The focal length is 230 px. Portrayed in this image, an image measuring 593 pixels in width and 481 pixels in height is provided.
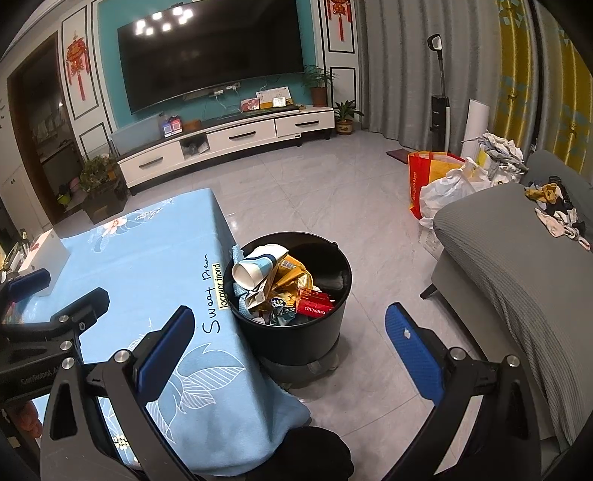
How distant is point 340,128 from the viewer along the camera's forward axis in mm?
2238

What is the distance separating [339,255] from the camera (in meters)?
0.413

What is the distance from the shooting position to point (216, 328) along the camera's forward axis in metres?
0.322

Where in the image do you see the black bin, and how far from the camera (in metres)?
(291, 330), 0.306 metres

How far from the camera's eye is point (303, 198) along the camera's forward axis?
137.0cm

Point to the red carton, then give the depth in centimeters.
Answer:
(314, 303), 34.4 centimeters

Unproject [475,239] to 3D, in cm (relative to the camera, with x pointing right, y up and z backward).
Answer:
(45.5, 0.4, -45.8)

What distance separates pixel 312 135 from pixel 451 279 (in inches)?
79.70

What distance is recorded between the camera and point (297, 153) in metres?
1.939

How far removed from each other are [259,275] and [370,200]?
1102 millimetres

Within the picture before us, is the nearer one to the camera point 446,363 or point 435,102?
point 446,363

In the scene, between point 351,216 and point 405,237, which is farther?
point 351,216

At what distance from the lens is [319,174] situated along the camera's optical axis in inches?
63.29

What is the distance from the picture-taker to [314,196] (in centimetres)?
138.4

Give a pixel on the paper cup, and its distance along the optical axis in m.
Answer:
[254,269], 0.370 m

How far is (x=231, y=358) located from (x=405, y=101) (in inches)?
93.85

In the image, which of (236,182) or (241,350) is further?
(236,182)

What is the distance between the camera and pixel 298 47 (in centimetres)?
162.8

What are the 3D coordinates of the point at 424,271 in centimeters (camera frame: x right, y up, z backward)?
(54.8, -13.1, -87.6)

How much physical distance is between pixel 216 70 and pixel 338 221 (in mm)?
1718
